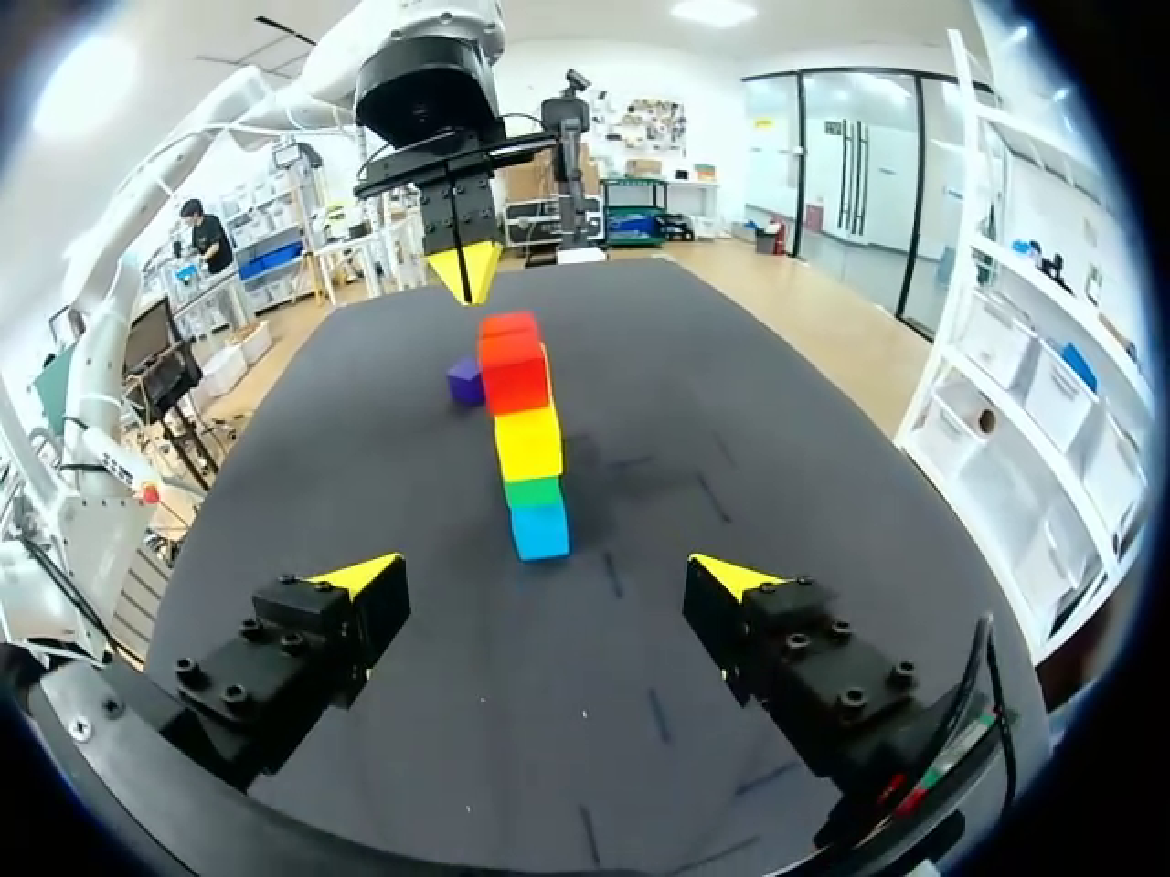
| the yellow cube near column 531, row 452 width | 3.0 cm |
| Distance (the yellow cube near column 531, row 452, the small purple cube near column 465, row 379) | 17.6 cm |
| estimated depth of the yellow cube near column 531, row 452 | 18.5 cm |
